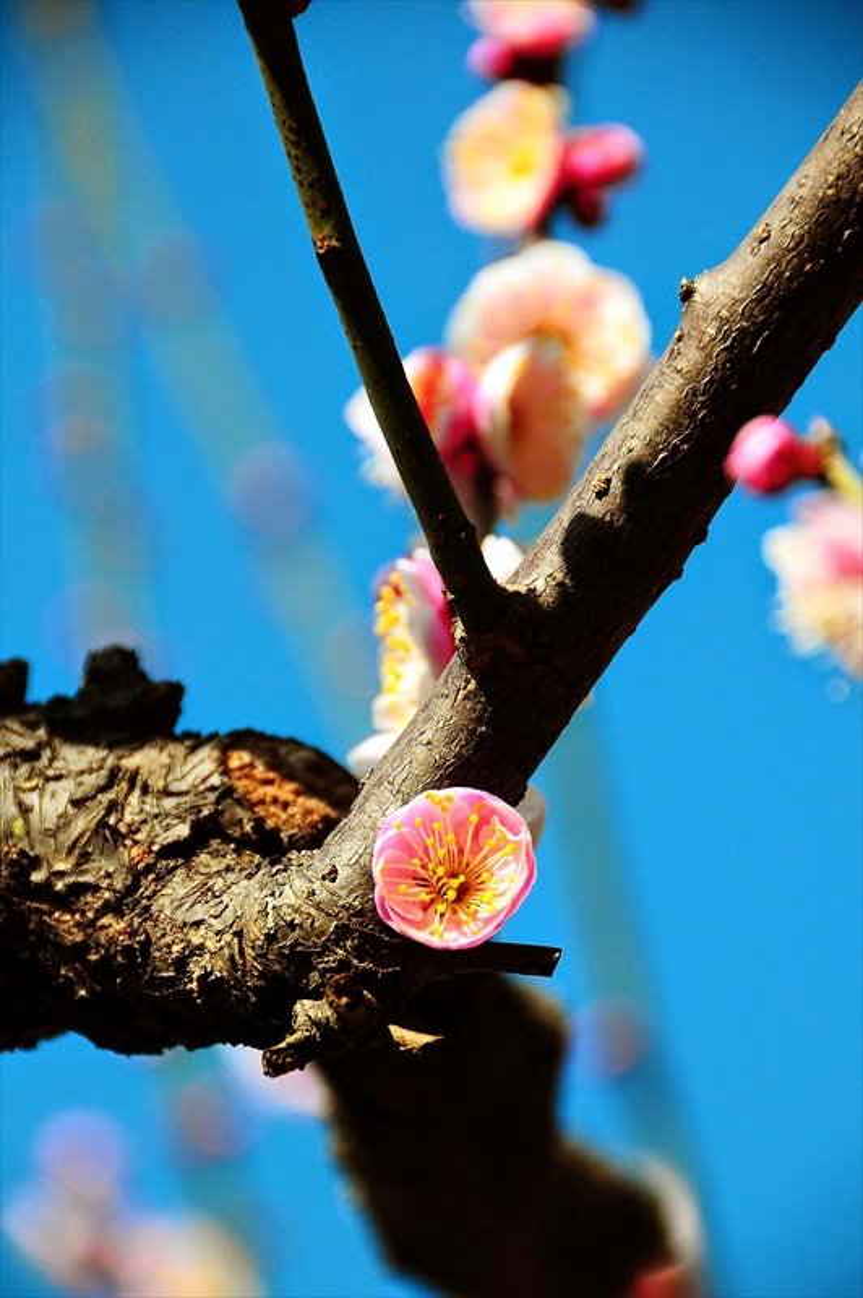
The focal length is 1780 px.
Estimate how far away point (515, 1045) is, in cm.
28.6
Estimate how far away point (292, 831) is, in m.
0.263
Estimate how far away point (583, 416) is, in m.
0.304
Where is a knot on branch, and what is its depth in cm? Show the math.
Pixel: (115, 701)
Endpoints: (46, 708), (182, 695)
Span in pixels = √((182 - 46)² + (708 - 695)²) = 137 px
True span ≈ 2.1 cm
Distance = focal length × true span / span in pixels = 1780 × 2.1 / 137 = 27.3 cm
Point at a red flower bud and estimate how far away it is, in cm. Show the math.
Pixel: (771, 456)
Endpoints: (729, 455), (821, 458)
Span in pixels = √((821 - 729)² + (458 - 455)²) = 92 px
True span ≈ 1.3 cm
Distance = focal length × true span / span in pixels = 1780 × 1.3 / 92 = 25.2 cm
